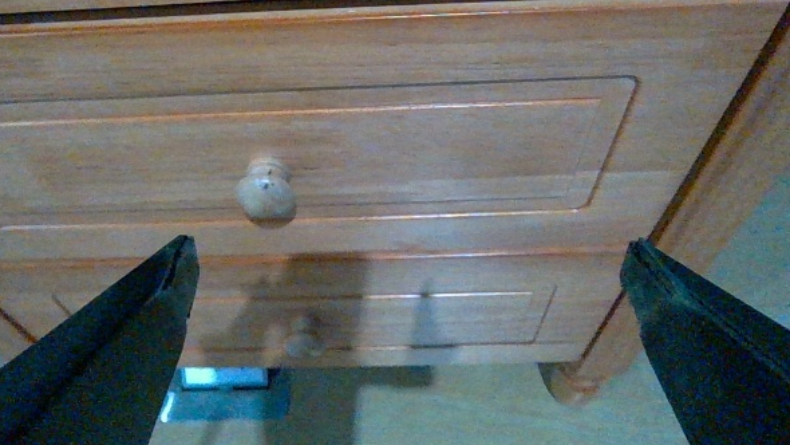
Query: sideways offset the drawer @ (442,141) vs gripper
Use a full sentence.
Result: Laterally, the drawer lies away from the gripper tips by 2.6 centimetres to the right.
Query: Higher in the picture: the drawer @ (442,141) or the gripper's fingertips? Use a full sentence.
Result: In the picture, the drawer @ (442,141) appears higher than the gripper's fingertips.
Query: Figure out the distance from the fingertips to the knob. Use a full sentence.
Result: Measured at the fingertips, my distance to the knob is 14.7 centimetres.
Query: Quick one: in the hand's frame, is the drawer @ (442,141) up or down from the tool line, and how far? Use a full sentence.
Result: The up/down move of the end effector in its own frame that lines it up with the drawer @ (442,141) is 4.1 centimetres down.
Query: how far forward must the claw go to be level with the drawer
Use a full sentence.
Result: The along-axis distance from the fingertips to the drawer works out to 11.9 centimetres.
